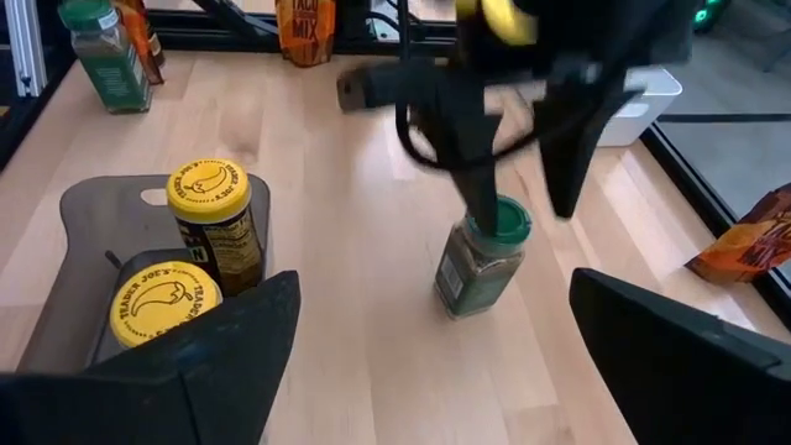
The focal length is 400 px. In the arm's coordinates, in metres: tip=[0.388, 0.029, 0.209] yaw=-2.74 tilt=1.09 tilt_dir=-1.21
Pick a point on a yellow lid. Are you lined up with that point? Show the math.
Yellow lid: pixel (168, 294)
Spot straight below the gripper: below the picture
Offset right in the picture ≈ -0.117 m
Offset up in the picture ≈ 0.045 m
Picture right, in the arm's axes = (cos(yaw), sin(yaw)) = (cos(-2.74), sin(-2.74)) = (-0.920, -0.391)
Picture up, in the arm's axes = (-sin(yaw), cos(yaw)) = (0.391, -0.920)
Move = offset right * picture right + offset up * picture up = -0.117 * (-0.920, -0.391) + 0.045 * (0.391, -0.920) = (0.125, 0.004) m
Goal = tip + move = (0.388, 0.029) + (0.125, 0.004) = (0.513, 0.033) m
Distance to move = sqrt(0.125^2 + 0.004^2) = 0.125 m
Lined up (within 0.02 m)? 0.125 >= 0.02, so no
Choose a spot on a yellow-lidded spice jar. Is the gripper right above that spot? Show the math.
Yellow-lidded spice jar: pixel (210, 192)
Spot straight below the gripper: below the picture
Offset right in the picture ≈ -0.116 m
Offset up in the picture ≈ 0.114 m
Picture right, in the arm's axes = (cos(yaw), sin(yaw)) = (cos(-2.74), sin(-2.74)) = (-0.920, -0.391)
Picture up, in the arm's axes = (-sin(yaw), cos(yaw)) = (0.391, -0.920)
Move = offset right * picture right + offset up * picture up = -0.116 * (-0.920, -0.391) + 0.114 * (0.391, -0.920) = (0.151, -0.060) m
Goal = tip + move = (0.388, 0.029) + (0.151, -0.060) = (0.539, -0.031) m
Distance to move = sqrt(0.151^2 + (-0.060)^2) = 0.162 m
Lined up (within 0.02 m)? 0.162 >= 0.02, so no
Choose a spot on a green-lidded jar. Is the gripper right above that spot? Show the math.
Green-lidded jar: pixel (482, 258)
Spot straight below the gripper: below the picture
Offset right in the picture ≈ 0.058 m
Offset up in the picture ≈ 0.101 m
Picture right, in the arm's axes = (cos(yaw), sin(yaw)) = (cos(-2.74), sin(-2.74)) = (-0.920, -0.391)
Picture up, in the arm's axes = (-sin(yaw), cos(yaw)) = (0.391, -0.920)
Move = offset right * picture right + offset up * picture up = 0.058 * (-0.920, -0.391) + 0.101 * (0.391, -0.920) = (-0.014, -0.116) m
Goal = tip + move = (0.388, 0.029) + (-0.014, -0.116) = (0.374, -0.087) m
Distance to move = sqrt((-0.014)^2 + (-0.116)^2) = 0.117 m
Lined up (within 0.02 m)? 0.117 >= 0.02, so no
